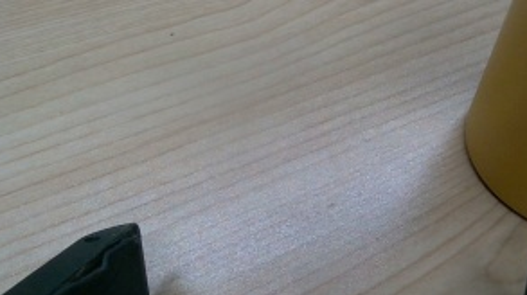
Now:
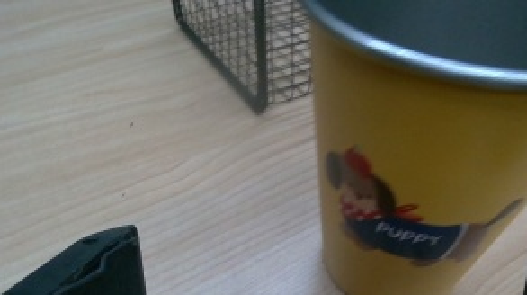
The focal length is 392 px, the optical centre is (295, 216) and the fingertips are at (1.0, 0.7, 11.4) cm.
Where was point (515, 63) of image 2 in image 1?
out of view
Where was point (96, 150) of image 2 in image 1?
out of view
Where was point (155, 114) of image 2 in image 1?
out of view
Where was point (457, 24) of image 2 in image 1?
out of view
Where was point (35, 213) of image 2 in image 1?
[52, 49]
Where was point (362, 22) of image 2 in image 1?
out of view
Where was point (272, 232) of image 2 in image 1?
[386, 103]
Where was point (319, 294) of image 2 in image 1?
[459, 196]
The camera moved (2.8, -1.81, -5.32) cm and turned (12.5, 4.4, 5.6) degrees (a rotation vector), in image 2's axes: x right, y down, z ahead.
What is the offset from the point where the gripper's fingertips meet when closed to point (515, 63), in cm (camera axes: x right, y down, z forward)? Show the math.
Match in image 1: out of view, so can't triangulate
Depth by eye ≈ 12.7 cm
Right of the camera = (x - centre x) · depth / focal length = (515 - 295) · 12.7 / 392 = 7.1 cm
Down from the camera = (y - centre y) · depth / focal length = (63 - 216) · 12.7 / 392 = -5.0 cm
From the fingertips = (right, down, depth) - fingertips = (7.1, -5.0, 12.7) - (1.0, 0.7, 11.4) = (6.1, -5.7, 1.3) cm
Between the fingers? no
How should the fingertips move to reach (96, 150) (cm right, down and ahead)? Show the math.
Match in image 1: out of view, so can't triangulate
Depth by eye ≈ 22.2 cm
Right of the camera = (x - centre x) · depth / focal length = (96 - 295) · 22.2 / 392 = -11.3 cm
Down from the camera = (y - centre y) · depth / focal length = (150 - 216) · 22.2 / 392 = -3.7 cm
From the fingertips = (right, down, depth) - fingertips = (-11.3, -3.7, 22.2) - (1.0, 0.7, 11.4) = (-12.3, -4.4, 10.8) cm
Between the fingers? no
